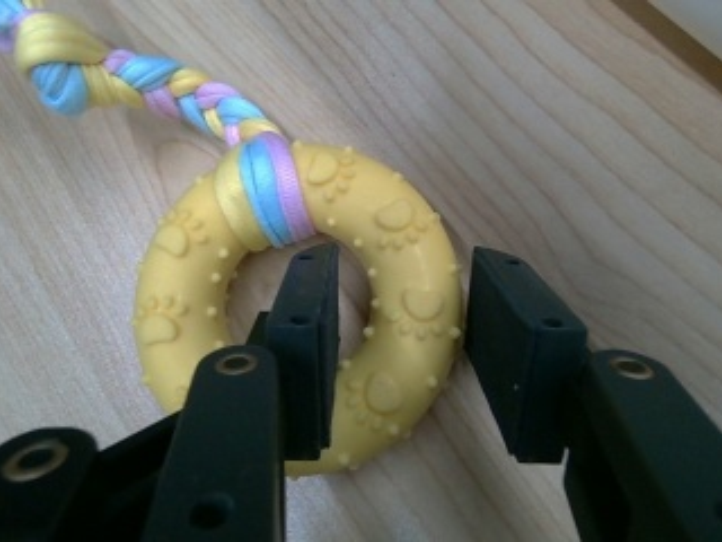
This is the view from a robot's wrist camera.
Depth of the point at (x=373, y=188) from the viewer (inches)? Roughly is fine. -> The camera is 4 in from the point at (x=373, y=188).
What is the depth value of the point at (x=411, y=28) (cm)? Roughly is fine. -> The camera is 13 cm from the point at (x=411, y=28).
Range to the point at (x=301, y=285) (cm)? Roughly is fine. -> Roughly 8 cm from the viewpoint.
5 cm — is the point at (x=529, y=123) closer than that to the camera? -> no
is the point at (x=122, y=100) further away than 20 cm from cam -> no
